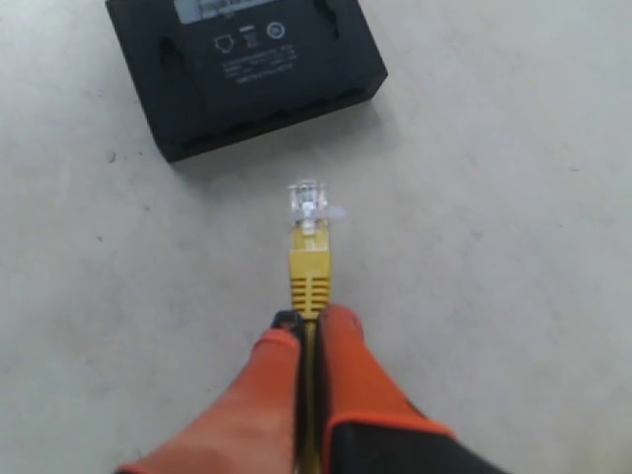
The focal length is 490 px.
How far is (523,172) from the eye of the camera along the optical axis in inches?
7.64

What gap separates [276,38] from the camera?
164 millimetres

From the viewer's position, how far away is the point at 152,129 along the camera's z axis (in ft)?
0.510

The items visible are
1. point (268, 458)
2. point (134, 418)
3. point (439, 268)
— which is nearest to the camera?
point (268, 458)

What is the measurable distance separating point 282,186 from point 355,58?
5.1 centimetres

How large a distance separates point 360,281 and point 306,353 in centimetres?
7.8

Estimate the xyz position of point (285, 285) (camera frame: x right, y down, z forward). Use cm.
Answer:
(-1.0, 2.5, 17.4)

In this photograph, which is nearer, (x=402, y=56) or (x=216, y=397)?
(x=216, y=397)

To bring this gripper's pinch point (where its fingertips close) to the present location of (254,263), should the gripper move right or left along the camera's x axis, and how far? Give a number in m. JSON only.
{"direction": "left", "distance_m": 0.021}

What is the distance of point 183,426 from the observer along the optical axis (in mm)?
162

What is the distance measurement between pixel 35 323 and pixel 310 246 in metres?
0.102

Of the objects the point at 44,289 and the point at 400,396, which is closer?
the point at 400,396

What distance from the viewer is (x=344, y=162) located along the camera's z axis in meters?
0.185

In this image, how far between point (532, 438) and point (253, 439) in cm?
15.0

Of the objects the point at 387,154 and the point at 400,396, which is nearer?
the point at 400,396

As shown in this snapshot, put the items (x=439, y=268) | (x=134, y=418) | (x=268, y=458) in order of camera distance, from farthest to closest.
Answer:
(x=439, y=268) > (x=134, y=418) > (x=268, y=458)

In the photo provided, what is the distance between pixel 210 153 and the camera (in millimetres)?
178

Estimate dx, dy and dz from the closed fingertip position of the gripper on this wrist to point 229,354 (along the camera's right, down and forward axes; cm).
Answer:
(-2.9, 1.5, 4.8)

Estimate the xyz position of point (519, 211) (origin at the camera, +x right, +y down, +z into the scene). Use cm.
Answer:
(8.0, -0.2, 19.1)

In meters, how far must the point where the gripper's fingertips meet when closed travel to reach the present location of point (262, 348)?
0.028

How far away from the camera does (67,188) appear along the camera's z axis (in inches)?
6.66

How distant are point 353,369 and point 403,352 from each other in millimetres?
95

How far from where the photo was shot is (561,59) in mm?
206

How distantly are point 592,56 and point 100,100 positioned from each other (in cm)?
19.9

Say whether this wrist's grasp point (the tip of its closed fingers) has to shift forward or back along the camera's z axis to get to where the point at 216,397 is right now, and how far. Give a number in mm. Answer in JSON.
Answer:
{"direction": "forward", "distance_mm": 45}

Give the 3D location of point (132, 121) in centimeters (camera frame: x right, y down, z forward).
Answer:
(-6.5, -3.4, 17.6)

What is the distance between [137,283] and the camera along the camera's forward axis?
16.7 centimetres
